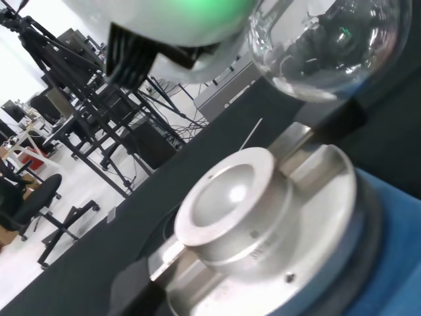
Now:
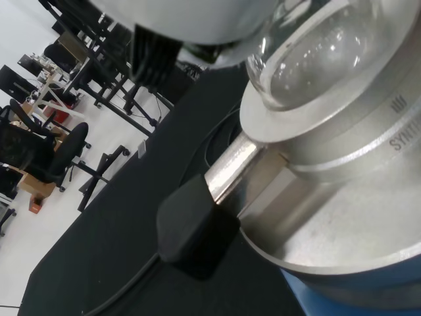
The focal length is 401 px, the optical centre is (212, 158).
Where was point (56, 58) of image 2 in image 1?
[41, 110]
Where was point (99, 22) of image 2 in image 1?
[88, 84]
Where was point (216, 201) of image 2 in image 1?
[152, 279]
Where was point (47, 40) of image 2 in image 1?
[34, 89]
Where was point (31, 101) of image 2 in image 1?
[8, 145]
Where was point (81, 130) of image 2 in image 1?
[54, 181]
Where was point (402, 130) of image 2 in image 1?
[256, 248]
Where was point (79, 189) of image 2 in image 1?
[42, 241]
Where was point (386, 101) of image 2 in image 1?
[246, 231]
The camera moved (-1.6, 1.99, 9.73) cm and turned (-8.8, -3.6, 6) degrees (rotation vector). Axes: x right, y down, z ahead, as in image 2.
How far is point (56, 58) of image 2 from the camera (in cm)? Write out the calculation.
In image 1: (41, 110)
Lens distortion: small
With the camera's turn undone = (41, 110) rotated by (8.8, 3.6, -6) degrees = (59, 65)
Shift in y = 65 − 58 = 7 px, too small to triangulate
Depth ≈ 367.9 cm
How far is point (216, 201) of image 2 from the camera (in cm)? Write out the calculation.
In image 1: (152, 279)
Lens distortion: small
With the camera's turn undone = (152, 279) rotated by (8.8, 3.6, -6) degrees = (188, 218)
Shift in x = 188 − 216 = -28 px
Pixels from centre = 188 − 212 = -24 px
Depth = (focal length × move right − pixels from centre × move ahead) ÷ shift = (401 × (-1.6) − (-24) × 9.73) ÷ (-28) = (-641.6 − (-233.52)) ÷ (-28) = -408.08 ÷ (-28) = 14.6 cm
